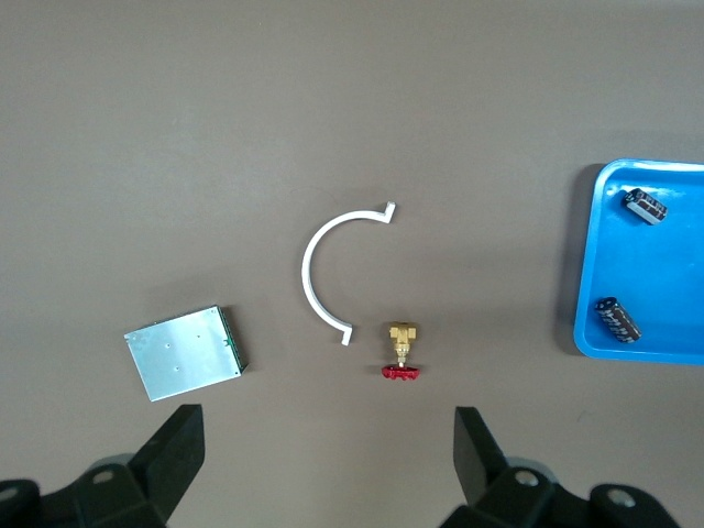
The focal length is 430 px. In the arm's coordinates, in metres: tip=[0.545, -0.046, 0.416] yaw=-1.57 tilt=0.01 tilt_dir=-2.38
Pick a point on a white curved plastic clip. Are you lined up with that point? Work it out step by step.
White curved plastic clip: at (358, 215)
Where the gripper would land: (345, 284)
Error right in the image ~ 0.018 m
Error up in the image ~ 0.093 m
Image right, in the arm's axes = (cos(yaw), sin(yaw)) = (cos(-1.57), sin(-1.57)) = (0.001, -1.000)
Image up, in the arm's axes = (-sin(yaw), cos(yaw)) = (1.000, 0.001)
Move = error right * image right + error up * image up = 0.018 * (0.001, -1.000) + 0.093 * (1.000, 0.001) = (0.093, -0.018) m
Goal = tip + move = (0.545, -0.046) + (0.093, -0.018) = (0.638, -0.064) m
Length of the move = sqrt(0.093**2 + (-0.018)**2) = 0.095 m
Lined up (within 0.02 m)? 0.095 >= 0.02, so no
